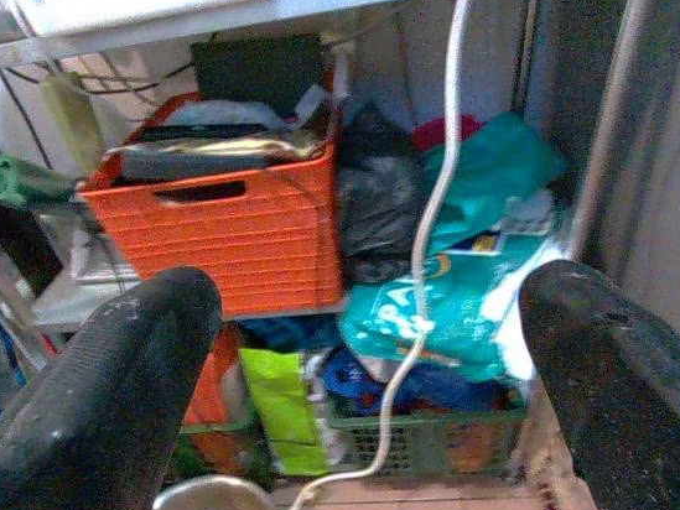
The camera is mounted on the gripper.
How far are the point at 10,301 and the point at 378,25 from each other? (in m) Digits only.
0.700
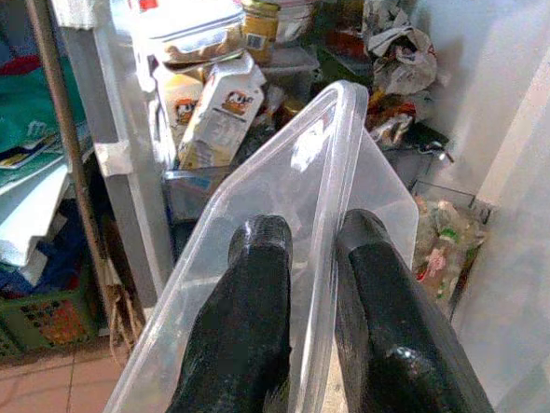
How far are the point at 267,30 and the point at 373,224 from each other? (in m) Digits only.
0.556
